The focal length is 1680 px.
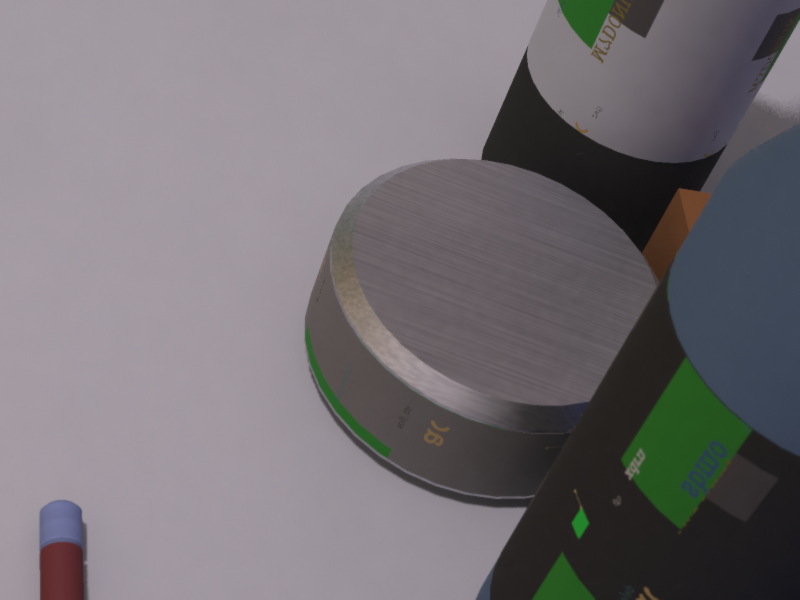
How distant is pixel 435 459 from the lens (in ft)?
1.26

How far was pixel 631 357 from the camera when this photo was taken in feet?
0.99

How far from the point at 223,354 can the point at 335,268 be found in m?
0.04

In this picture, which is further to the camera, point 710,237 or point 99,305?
point 99,305

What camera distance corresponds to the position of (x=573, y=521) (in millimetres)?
320

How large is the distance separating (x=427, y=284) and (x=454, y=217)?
0.97 inches

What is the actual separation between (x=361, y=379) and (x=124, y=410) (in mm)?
55

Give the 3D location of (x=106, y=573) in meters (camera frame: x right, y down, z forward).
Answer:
(-0.062, 0.058, 0.355)

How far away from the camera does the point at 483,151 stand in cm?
47.6

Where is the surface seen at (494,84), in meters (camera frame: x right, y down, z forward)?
(0.028, -0.064, 0.499)

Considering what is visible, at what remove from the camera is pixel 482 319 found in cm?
38.5

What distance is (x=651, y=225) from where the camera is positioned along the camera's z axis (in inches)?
17.83

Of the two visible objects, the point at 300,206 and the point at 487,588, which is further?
the point at 300,206

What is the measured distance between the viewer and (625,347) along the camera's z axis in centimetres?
30.8

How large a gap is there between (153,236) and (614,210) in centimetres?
12.1

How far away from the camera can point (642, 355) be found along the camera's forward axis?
0.30 metres

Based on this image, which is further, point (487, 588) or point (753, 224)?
point (487, 588)
